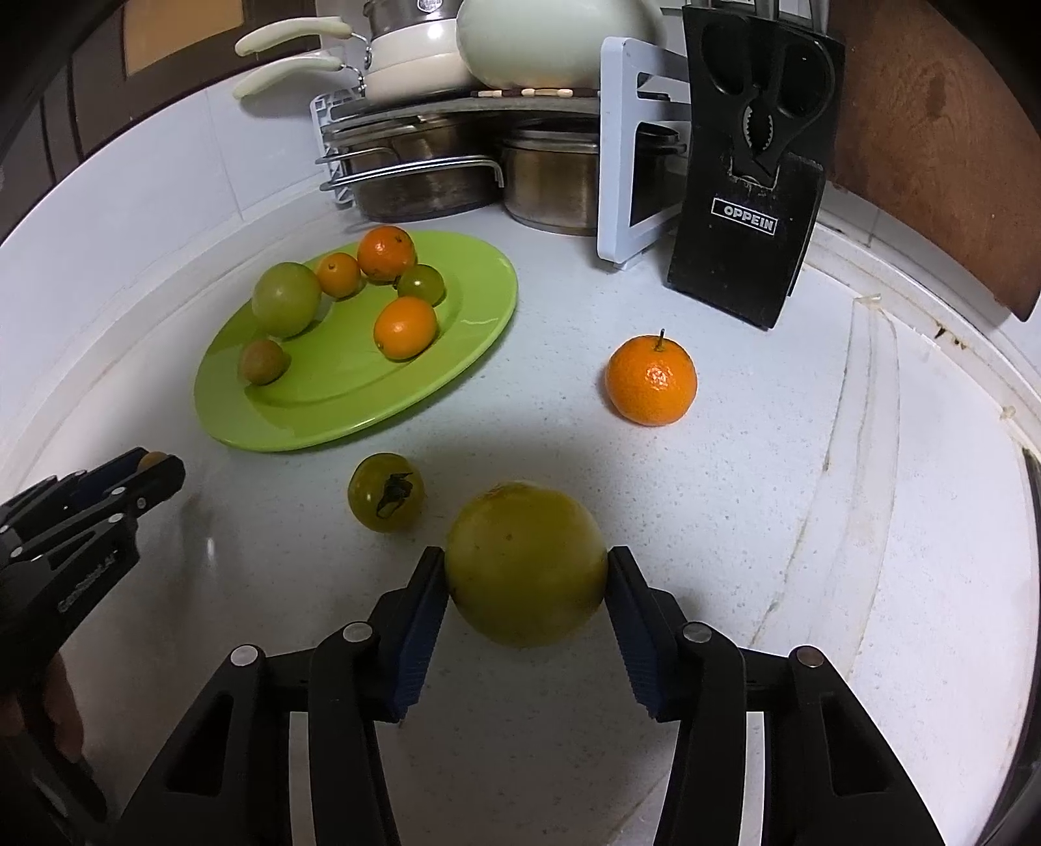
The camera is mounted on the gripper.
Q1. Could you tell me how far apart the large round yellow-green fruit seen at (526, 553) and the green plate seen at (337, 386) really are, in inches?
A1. roughly 6.2 inches

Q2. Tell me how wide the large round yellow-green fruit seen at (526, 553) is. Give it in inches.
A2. roughly 1.7 inches

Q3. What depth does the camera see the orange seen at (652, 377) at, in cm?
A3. roughly 15.7 centimetres

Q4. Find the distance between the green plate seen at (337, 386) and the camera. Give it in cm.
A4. roughly 19.8 centimetres

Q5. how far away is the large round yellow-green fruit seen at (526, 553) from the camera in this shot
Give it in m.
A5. roughly 0.095 metres

